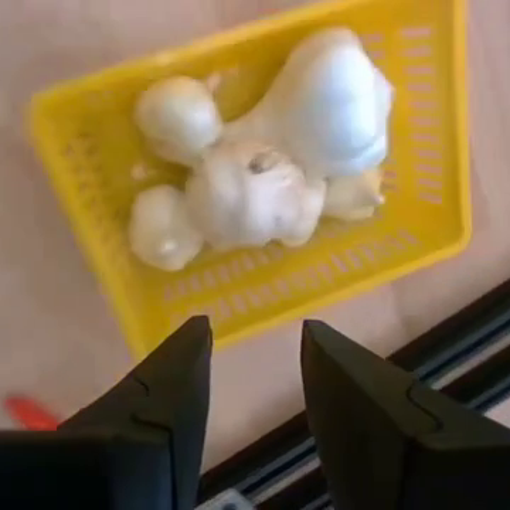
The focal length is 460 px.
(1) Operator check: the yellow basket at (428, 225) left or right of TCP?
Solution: right
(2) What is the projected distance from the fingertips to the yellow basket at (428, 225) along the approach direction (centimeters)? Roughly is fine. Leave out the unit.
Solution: 11
